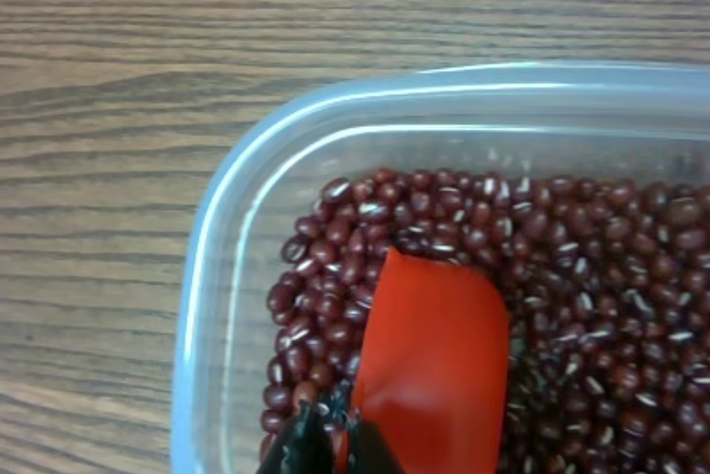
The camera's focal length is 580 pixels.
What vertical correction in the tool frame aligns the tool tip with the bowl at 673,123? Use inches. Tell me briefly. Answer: Approximately 1.8 inches up.
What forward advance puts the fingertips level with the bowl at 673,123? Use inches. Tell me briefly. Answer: 1.5 inches or so.
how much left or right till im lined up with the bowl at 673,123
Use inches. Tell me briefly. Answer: Roughly 2.5 inches right for the bowl at 673,123.
